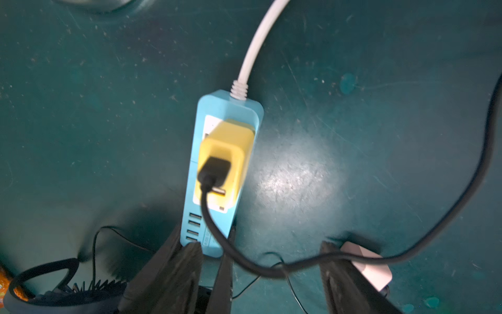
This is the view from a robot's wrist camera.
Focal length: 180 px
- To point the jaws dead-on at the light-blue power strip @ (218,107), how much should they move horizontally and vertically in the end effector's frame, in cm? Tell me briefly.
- The gripper should go 2.8 centimetres left and 5.8 centimetres up.
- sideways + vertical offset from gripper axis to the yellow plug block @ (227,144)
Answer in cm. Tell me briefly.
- Go 1.7 centimetres left and 4.6 centimetres up.
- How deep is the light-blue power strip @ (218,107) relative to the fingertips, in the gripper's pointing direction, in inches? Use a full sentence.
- Moving straight along its axis, the tool tip reaches the level of the light-blue power strip @ (218,107) after 2.8 inches.
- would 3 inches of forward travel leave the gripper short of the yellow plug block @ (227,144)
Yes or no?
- no
